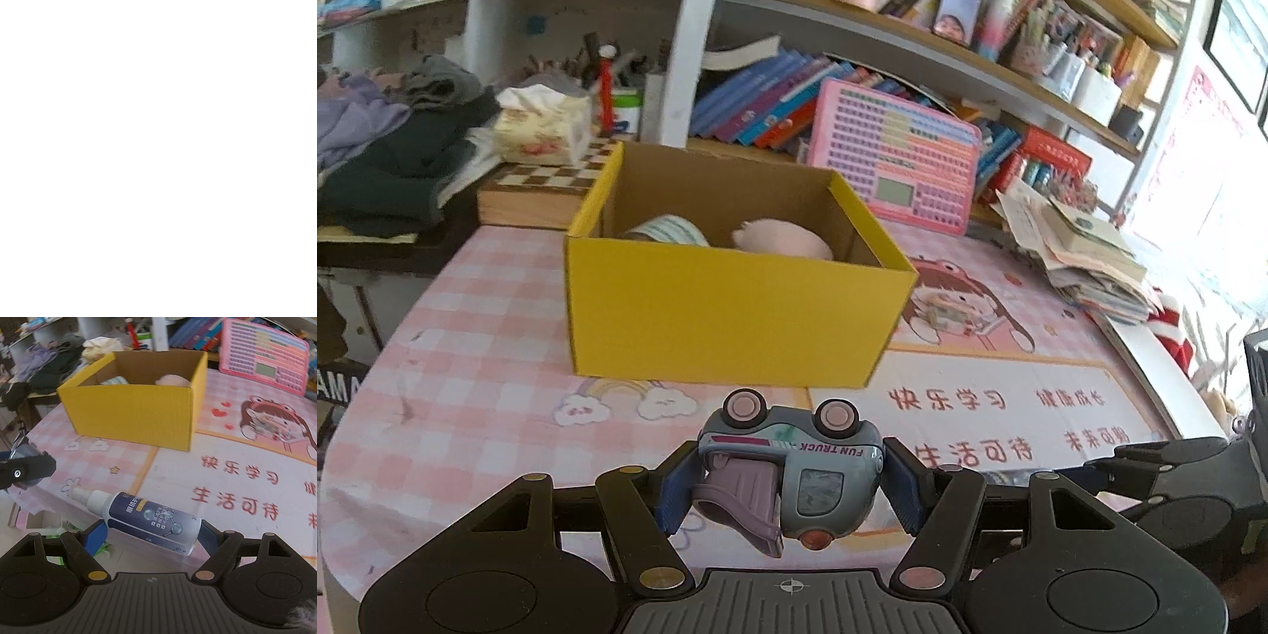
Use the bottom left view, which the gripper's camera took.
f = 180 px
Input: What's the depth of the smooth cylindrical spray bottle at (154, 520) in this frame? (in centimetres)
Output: 11.6 centimeters
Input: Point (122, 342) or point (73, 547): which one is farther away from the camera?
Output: point (122, 342)
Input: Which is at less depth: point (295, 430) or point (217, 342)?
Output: point (295, 430)
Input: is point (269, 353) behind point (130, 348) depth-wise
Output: no
